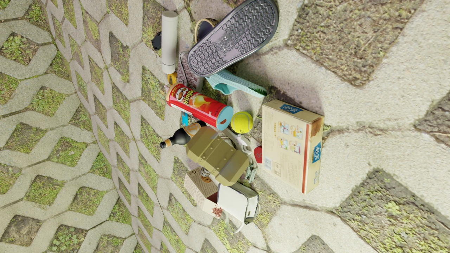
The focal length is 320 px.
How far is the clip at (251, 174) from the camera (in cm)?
104.0
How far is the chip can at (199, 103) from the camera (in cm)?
103.6
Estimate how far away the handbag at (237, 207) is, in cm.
112.7
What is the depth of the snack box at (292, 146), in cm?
82.2
